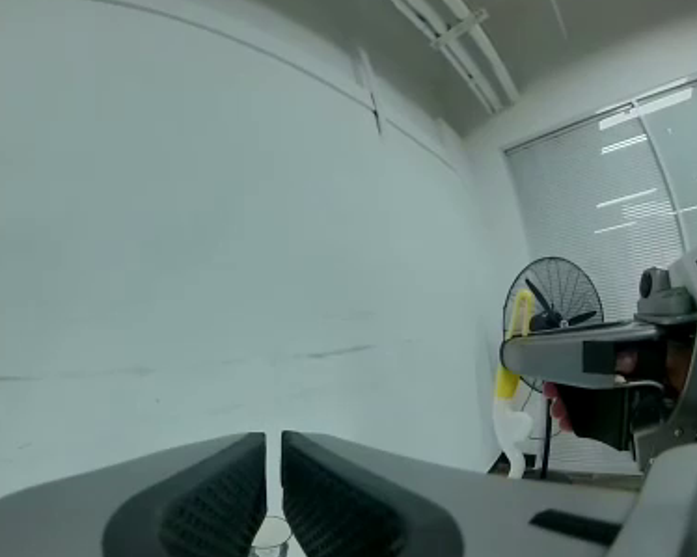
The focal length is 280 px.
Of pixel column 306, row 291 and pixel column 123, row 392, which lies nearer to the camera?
pixel column 123, row 392
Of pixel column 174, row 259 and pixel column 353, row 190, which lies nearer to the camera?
pixel column 174, row 259
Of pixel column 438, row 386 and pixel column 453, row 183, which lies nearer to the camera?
pixel column 438, row 386
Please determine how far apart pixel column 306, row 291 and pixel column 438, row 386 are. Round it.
88 cm
